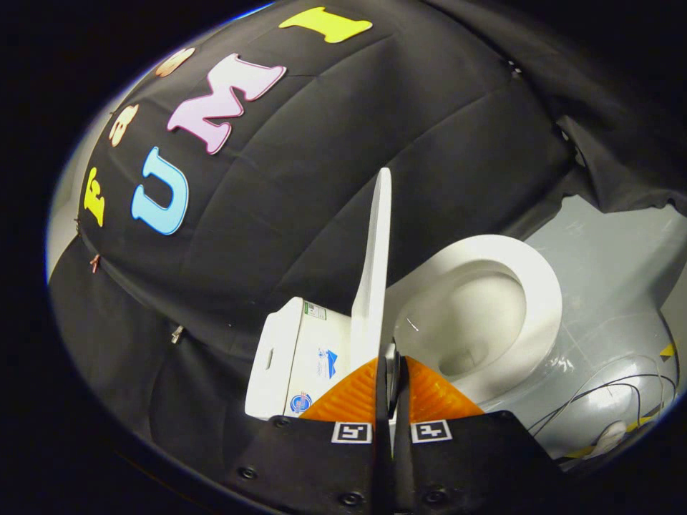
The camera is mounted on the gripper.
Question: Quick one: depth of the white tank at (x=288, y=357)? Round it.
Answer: 47 centimetres

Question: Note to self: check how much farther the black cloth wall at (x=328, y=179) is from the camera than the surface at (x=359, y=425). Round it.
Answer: 63 centimetres

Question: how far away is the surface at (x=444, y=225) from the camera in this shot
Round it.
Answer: 80 centimetres

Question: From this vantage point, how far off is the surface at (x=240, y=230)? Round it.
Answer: 79 centimetres

